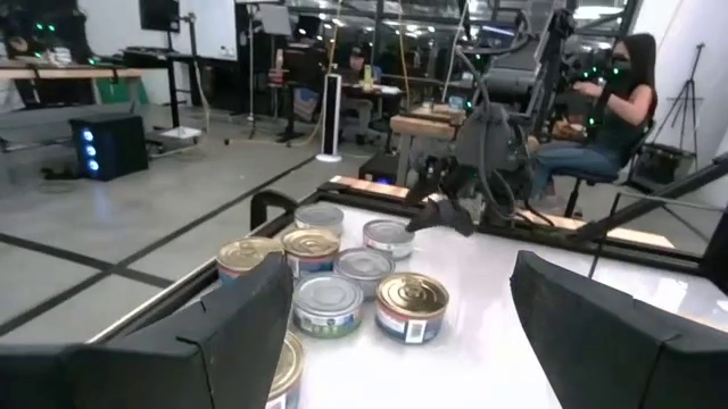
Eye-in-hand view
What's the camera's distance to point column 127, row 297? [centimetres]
Its depth is about 165.5 centimetres.
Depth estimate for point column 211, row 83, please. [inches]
Close to 187.8 inches.
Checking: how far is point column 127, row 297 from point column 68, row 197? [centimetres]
149.9 centimetres or so.
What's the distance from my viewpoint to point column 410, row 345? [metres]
Roughly 0.420 metres from the viewpoint.
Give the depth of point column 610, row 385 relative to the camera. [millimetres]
Approximately 68 millimetres.
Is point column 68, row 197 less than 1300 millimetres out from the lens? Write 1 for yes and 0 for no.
0
